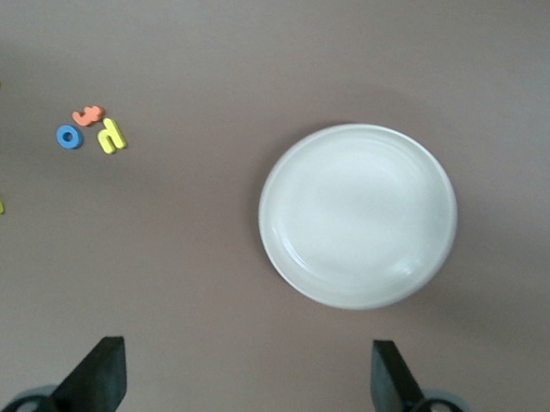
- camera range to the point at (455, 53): 39.9cm
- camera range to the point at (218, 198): 46.2cm
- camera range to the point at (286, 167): 42.5cm
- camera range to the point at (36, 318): 52.6cm
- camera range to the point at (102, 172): 46.6cm
